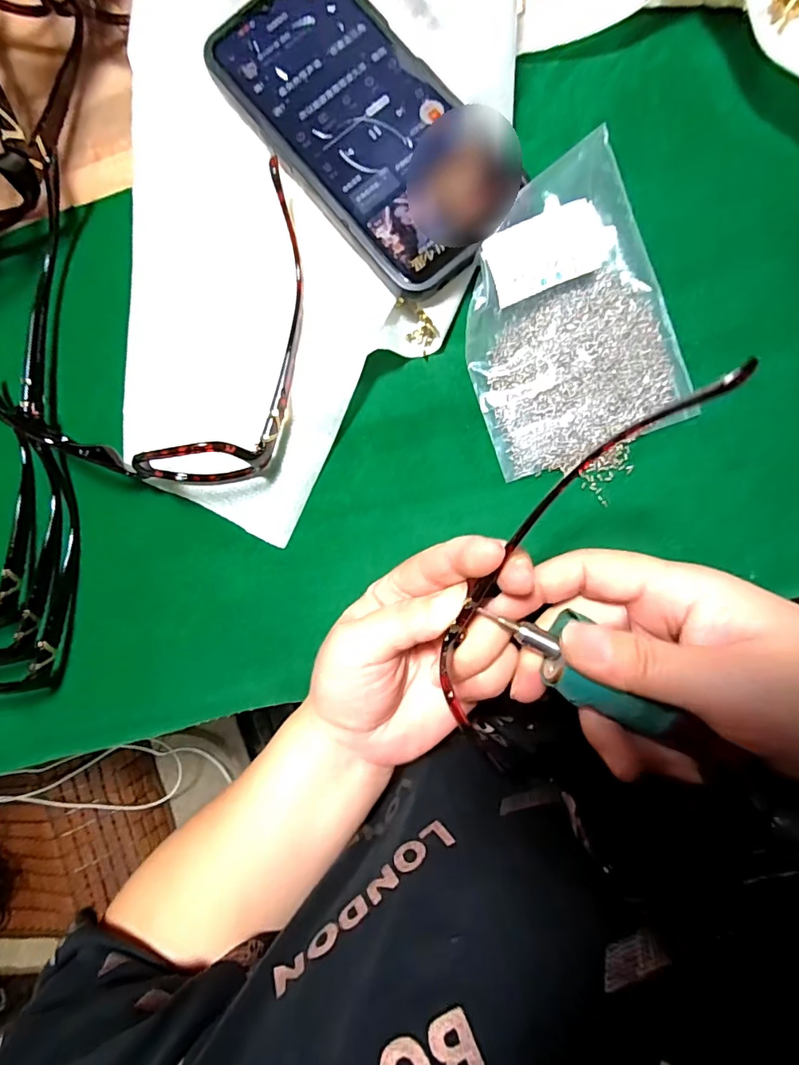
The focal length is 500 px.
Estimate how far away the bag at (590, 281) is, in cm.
23.4
